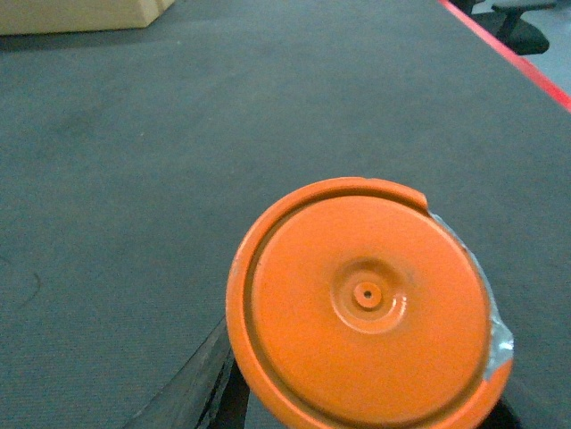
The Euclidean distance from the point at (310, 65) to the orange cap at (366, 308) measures 0.71 metres.
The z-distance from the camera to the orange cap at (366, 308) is 0.06 metres.
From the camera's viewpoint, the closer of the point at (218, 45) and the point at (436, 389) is the point at (436, 389).
